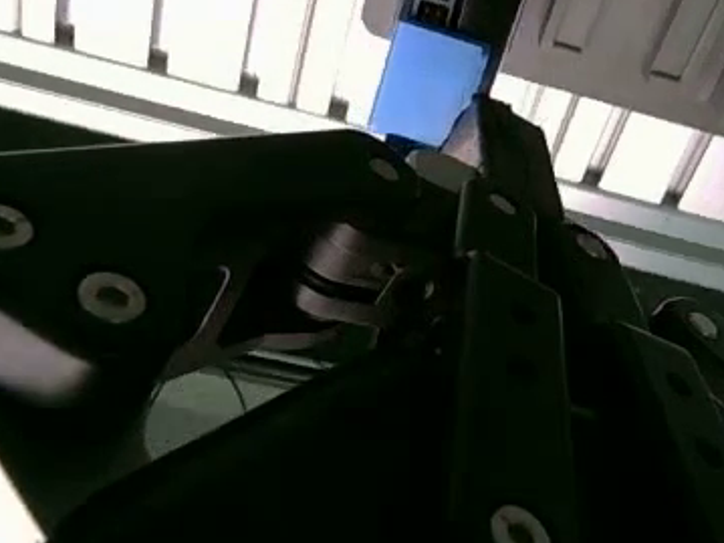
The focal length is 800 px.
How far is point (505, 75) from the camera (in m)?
0.34
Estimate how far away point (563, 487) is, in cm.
7.1
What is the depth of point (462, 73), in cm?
17.4
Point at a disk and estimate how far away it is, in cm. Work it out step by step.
Position in the image: (426, 83)
Edge pixels: (413, 138), (445, 32)
Apparent size = sqrt((445 - 413)**2 + (138 - 32)**2) = 111 px
Actual size ~ 2.5 cm
Depth = focal length * actual size / apparent size = 800 * 2.5 / 111 = 18.0 cm
